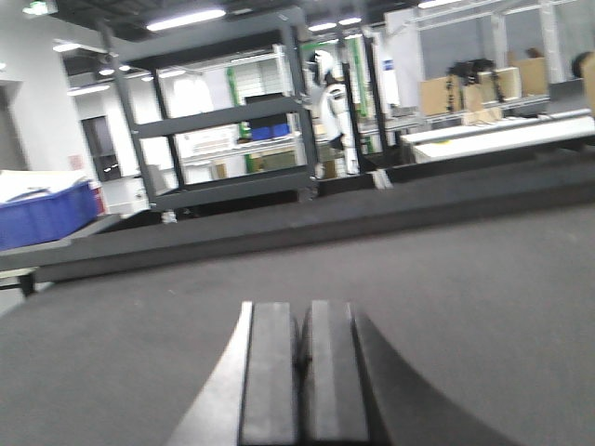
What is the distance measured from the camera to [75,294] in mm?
957

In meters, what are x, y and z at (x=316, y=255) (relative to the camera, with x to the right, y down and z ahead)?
(0.038, 0.095, 0.906)

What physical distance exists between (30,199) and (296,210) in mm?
1071

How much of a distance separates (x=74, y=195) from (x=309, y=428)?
1860 mm

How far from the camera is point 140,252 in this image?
1.043 meters

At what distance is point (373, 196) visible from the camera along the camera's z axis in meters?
0.957

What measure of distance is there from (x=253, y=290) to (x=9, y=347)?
15.74 inches

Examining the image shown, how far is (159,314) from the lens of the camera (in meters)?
0.767

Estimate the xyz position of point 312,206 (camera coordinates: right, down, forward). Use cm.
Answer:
(3.3, -0.3, 97.6)

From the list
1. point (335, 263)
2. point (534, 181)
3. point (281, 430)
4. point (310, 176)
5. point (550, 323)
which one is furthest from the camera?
point (310, 176)

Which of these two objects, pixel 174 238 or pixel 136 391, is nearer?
pixel 136 391

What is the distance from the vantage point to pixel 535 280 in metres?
0.628

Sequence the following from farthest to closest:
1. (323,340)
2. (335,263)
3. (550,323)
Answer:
(335,263), (550,323), (323,340)

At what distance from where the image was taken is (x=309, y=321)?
4.18 inches

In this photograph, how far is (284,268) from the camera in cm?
86.4

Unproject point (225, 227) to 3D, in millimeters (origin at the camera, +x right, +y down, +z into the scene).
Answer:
(-158, 42, 1007)

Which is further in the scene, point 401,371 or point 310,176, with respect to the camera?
point 310,176

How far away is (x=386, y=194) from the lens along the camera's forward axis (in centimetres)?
95.2

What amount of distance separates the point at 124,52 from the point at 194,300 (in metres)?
1.129

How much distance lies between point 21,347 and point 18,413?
0.220 meters

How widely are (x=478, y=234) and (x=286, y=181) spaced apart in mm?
937

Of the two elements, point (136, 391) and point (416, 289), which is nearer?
point (136, 391)

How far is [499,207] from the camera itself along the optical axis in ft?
3.075
